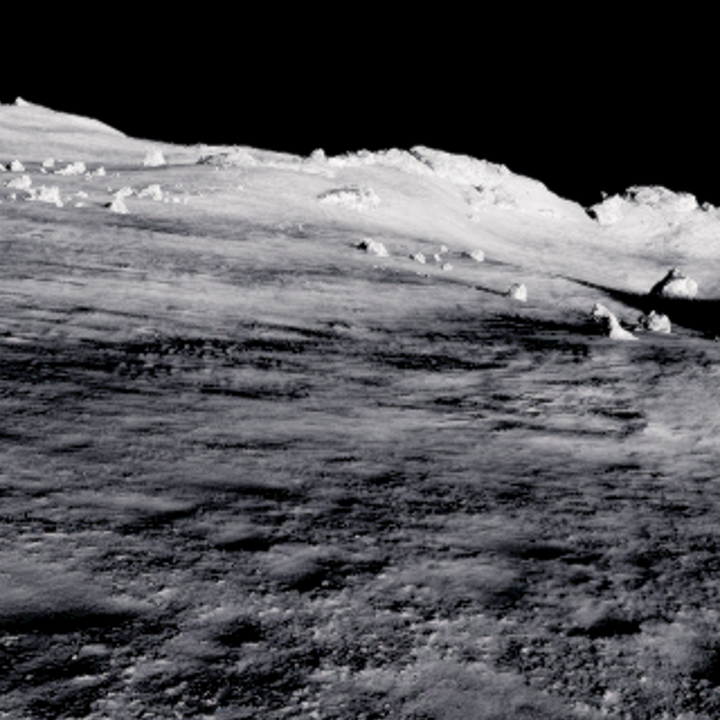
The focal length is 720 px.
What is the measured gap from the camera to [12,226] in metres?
44.1

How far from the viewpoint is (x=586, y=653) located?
6.75 m

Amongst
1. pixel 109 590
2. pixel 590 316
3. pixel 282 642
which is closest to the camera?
pixel 282 642

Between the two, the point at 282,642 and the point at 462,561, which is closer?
the point at 282,642

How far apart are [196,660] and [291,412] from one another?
955 cm

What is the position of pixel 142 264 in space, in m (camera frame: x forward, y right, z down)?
(36.91, -10.73, -4.72)

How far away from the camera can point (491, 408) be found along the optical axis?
64.2 ft

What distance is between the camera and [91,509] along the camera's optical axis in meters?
8.63

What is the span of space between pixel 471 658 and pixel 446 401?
1339 cm

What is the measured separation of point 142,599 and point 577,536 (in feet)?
20.3

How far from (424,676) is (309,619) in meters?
1.25

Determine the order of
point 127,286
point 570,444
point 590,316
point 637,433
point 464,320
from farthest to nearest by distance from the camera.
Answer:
point 590,316, point 464,320, point 127,286, point 637,433, point 570,444

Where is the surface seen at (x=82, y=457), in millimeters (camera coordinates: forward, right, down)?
(10456, -3888, 1403)

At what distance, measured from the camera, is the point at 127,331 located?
837 inches

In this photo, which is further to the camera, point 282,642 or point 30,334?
point 30,334

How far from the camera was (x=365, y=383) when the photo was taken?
20.0 metres

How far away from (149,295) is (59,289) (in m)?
3.32

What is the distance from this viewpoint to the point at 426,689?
229 inches

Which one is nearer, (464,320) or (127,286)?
(127,286)

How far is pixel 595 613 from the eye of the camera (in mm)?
7678

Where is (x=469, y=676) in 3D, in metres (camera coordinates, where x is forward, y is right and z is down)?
(6.10, 0.95, 2.72)

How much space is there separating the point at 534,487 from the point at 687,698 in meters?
6.37

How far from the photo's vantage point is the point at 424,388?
67.9 feet
